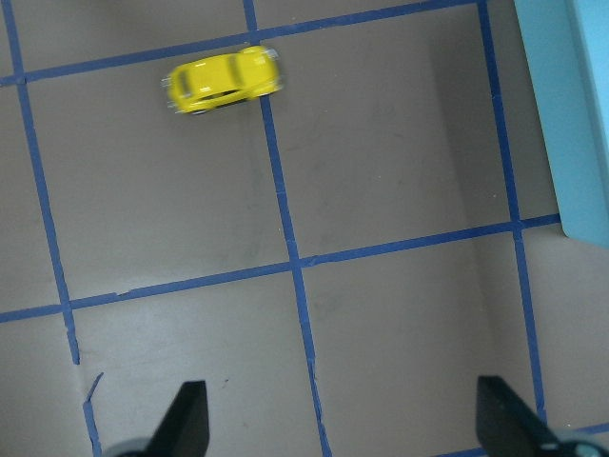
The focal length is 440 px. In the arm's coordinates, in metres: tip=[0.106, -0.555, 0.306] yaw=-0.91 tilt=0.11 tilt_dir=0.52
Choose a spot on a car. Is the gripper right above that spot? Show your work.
Car: pixel (216, 81)
Spot straight below the gripper: (314, 283)
Gap right in the picture ≈ -0.091 m
Gap up in the picture ≈ 0.202 m
Picture right, in the arm's axes = (cos(yaw), sin(yaw)) = (cos(-0.91), sin(-0.91)) = (0.614, -0.790)
Picture up, in the arm's axes = (-sin(yaw), cos(yaw)) = (0.790, 0.614)
Move = gap right · picture right + gap up · picture up = -0.091 · (0.614, -0.790) + 0.202 · (0.790, 0.614) = (0.104, 0.196) m
New position = tip + move = (0.106, -0.555) + (0.104, 0.196) = (0.210, -0.359) m
Length of the move = √(0.104² + 0.196²) = 0.222 m
Lined up (within 0.02 m)? 0.222 ≥ 0.02, so no
